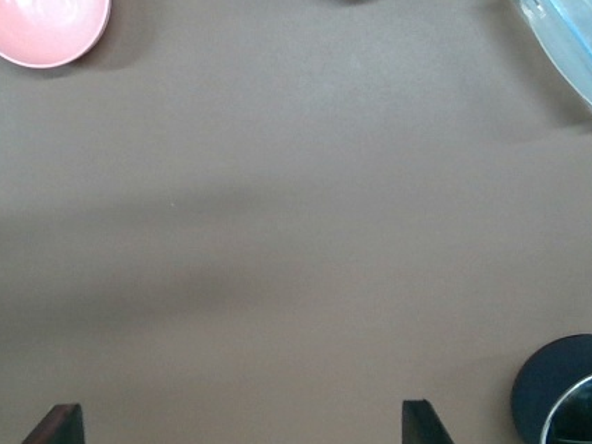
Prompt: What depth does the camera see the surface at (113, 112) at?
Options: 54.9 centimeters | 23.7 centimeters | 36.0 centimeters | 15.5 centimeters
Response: 54.9 centimeters

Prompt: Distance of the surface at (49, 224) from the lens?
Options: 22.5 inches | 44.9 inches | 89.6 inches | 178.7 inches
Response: 22.5 inches

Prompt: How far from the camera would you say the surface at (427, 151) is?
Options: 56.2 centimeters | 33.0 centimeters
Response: 56.2 centimeters

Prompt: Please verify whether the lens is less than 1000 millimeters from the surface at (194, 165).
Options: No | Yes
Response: Yes

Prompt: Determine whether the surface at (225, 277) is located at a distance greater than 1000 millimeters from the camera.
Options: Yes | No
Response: No

